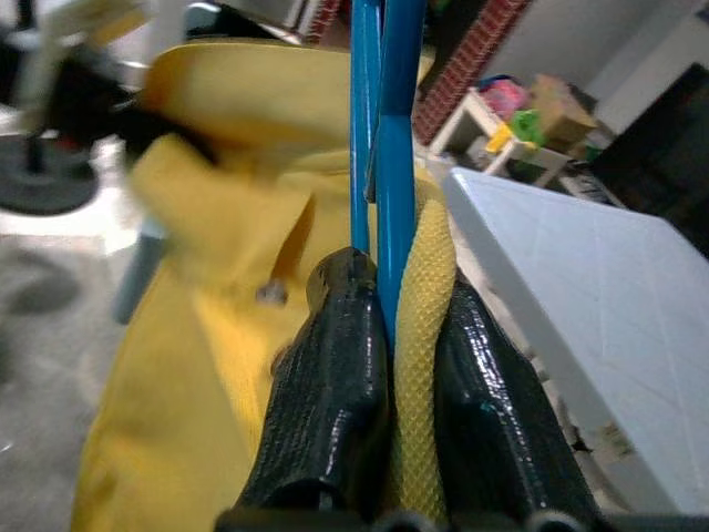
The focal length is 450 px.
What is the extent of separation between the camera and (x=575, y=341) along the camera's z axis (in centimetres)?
48.4

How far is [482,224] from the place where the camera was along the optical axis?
1.881 feet

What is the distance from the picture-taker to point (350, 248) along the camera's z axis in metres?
0.085

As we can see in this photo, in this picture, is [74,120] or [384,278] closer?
[384,278]

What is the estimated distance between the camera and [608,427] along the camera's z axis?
43.5 cm

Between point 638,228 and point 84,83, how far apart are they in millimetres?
965

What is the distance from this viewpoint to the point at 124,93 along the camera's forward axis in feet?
0.845

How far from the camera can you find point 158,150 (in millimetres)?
228

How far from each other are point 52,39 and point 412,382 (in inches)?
10.26

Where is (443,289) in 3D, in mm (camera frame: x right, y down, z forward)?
(13, 4, 65)

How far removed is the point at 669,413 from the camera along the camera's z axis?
48.1cm

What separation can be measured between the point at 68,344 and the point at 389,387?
106.4 cm

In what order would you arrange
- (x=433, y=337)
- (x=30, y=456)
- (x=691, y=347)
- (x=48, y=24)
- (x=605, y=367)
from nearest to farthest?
(x=433, y=337)
(x=48, y=24)
(x=605, y=367)
(x=691, y=347)
(x=30, y=456)

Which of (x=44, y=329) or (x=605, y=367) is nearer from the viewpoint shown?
(x=605, y=367)

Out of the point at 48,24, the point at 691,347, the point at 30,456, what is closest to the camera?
the point at 48,24

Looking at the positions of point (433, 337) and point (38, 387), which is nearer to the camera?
point (433, 337)

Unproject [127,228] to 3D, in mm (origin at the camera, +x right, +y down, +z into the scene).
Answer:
(-590, -85, 1166)

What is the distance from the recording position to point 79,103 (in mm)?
250

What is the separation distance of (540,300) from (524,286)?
0.024 m

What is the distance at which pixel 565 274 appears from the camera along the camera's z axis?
577 millimetres

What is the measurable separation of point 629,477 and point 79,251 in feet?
3.754

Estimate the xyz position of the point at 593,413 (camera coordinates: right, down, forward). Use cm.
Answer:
(24.0, 15.3, 44.7)

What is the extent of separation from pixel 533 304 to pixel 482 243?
0.339 ft
